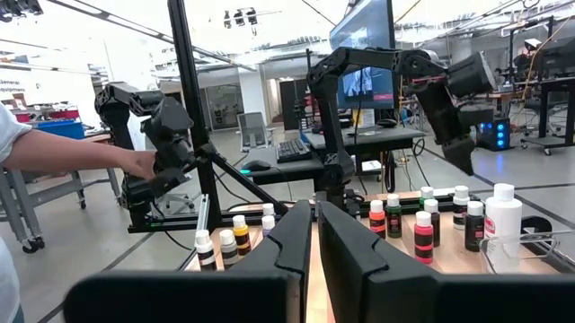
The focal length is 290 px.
From the lens, point (420, 13) is about 4.9 m away.
From the lens, point (558, 153) is about 3.9 m away.
From the lens, point (90, 241) is about 3.0 m away.
From the lens, point (38, 79) is about 4.1 m away.
From the lens, point (282, 174) is about 1.2 m away.
From the lens, point (211, 24) is about 5.0 m away.
Going straight from point (84, 110) to point (282, 174) covers 4.4 m.
